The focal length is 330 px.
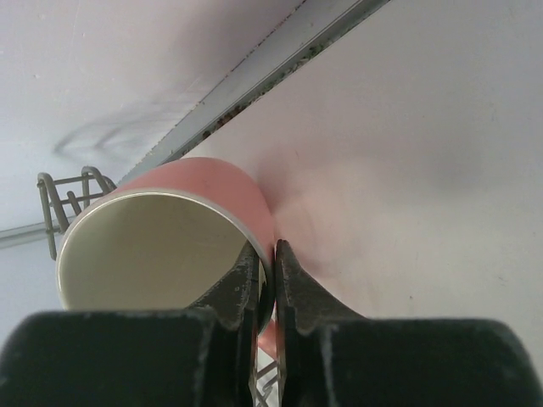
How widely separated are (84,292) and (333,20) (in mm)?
162

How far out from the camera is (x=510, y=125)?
10.6cm

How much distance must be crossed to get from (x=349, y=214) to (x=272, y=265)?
0.056 m

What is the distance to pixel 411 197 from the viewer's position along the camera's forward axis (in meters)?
0.136

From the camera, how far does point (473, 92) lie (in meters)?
0.112

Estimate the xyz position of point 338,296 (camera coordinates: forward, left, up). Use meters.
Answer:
(0.084, -0.016, -0.023)

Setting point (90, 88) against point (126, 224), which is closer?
point (126, 224)

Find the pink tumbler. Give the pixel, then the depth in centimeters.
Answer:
(170,237), 17.5 centimeters

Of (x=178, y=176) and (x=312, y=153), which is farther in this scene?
(x=312, y=153)

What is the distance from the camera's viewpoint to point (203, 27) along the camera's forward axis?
168 mm

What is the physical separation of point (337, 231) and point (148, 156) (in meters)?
0.251

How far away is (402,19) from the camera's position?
0.123 metres

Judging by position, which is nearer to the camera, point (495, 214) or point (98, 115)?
point (495, 214)

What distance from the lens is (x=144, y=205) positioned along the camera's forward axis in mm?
157

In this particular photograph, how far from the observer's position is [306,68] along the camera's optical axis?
0.161m

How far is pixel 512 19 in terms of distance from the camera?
0.100 meters

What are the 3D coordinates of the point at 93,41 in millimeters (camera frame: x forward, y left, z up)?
(160, 88, 79)
